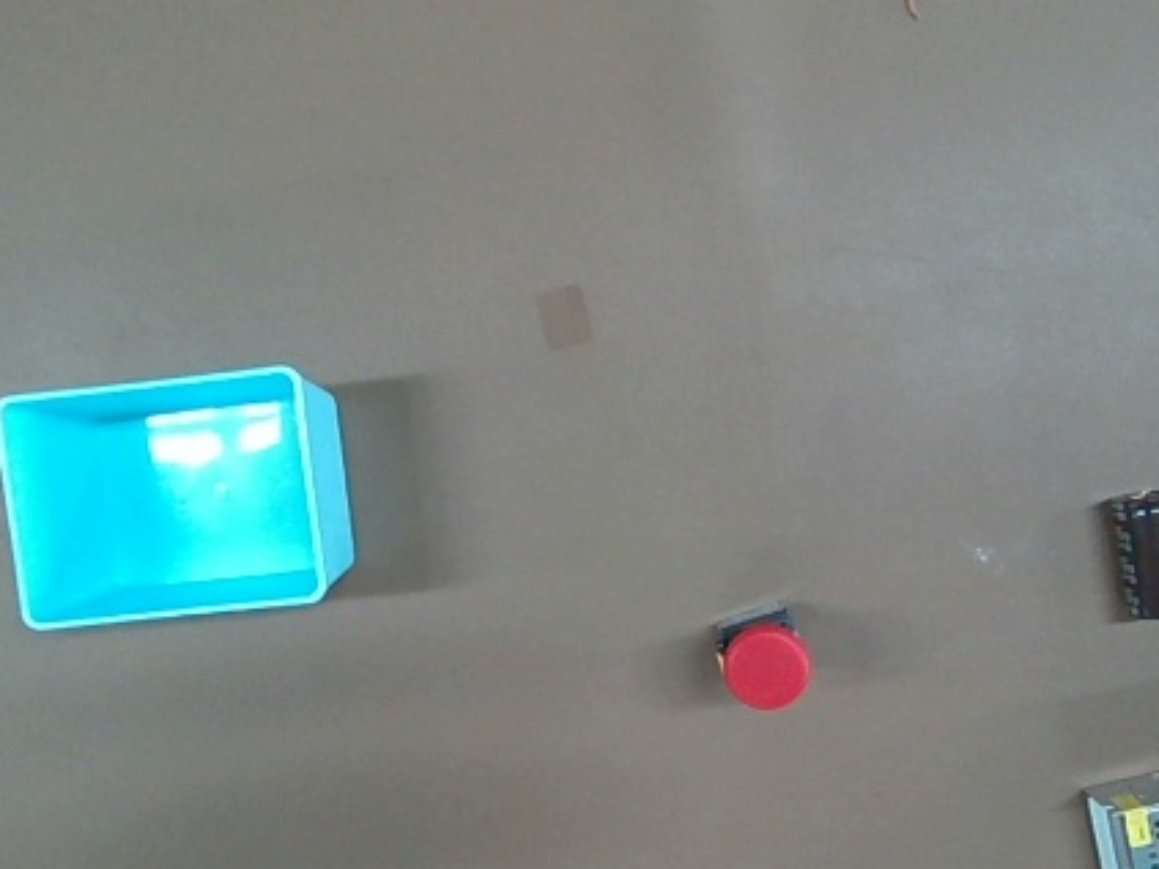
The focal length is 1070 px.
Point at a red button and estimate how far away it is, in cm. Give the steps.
Position in the image: (768, 667)
Edges: (724, 666), (809, 666)
Span in the image = 809 − 724 = 85 px
True span ≈ 3.8 cm
Depth = focal length × true span ÷ span in the image = 1070 × 3.8 ÷ 85 = 47.8 cm
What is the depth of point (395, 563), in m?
0.56
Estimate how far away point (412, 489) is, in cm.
55.2
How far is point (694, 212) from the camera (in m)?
0.54
